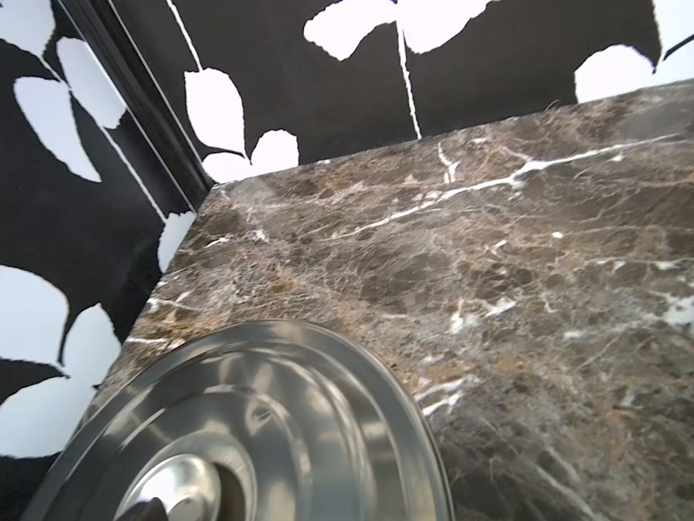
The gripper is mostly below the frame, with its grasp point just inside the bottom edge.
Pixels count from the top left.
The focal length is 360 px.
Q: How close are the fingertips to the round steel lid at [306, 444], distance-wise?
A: 11.2cm
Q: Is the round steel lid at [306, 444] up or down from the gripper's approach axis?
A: down
